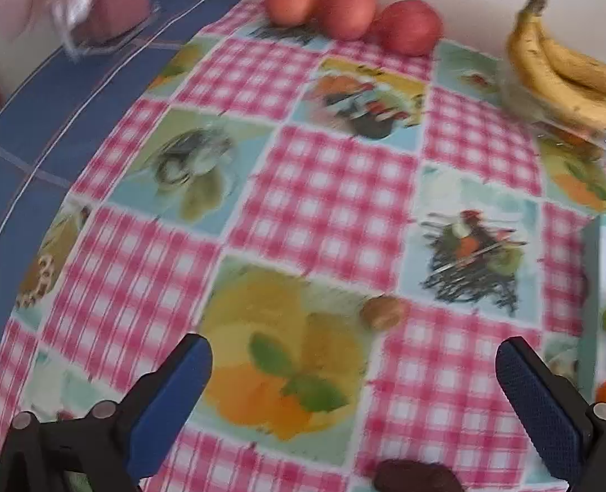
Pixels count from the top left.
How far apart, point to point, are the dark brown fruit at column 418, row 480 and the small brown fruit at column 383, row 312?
The distance is about 10.4 cm.

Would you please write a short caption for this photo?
A gripper reaches over a table covered with a colourful patchwork-style cloth, with fruit set out around it.

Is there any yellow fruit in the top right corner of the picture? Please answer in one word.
Yes

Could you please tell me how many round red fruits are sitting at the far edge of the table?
There are three round red fruits at the far edge of the table.

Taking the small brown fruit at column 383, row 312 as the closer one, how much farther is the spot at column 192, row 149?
My estimate is 7.8 cm.

